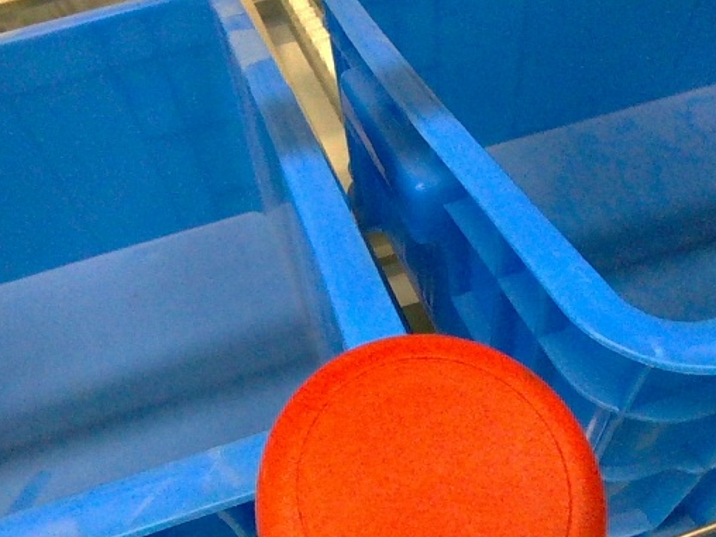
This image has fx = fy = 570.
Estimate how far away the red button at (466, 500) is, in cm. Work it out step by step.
Actual span ≈ 3.8 cm
Endpoints: (257, 500), (603, 500)
Apparent span = 603 - 257 = 346 px
Distance = focal length × actual span / apparent span = 570 × 3.8 / 346 = 6.3 cm
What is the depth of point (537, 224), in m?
0.156
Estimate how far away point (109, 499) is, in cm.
12.2
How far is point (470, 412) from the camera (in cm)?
6.4
